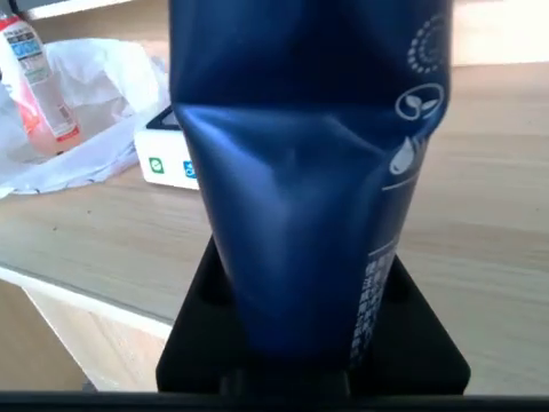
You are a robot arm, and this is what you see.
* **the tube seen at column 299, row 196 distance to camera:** 2.0 inches.
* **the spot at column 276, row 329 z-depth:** 2.6 inches.
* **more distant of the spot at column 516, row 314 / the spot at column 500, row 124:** The spot at column 500, row 124.
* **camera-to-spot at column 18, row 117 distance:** 21.0 inches.
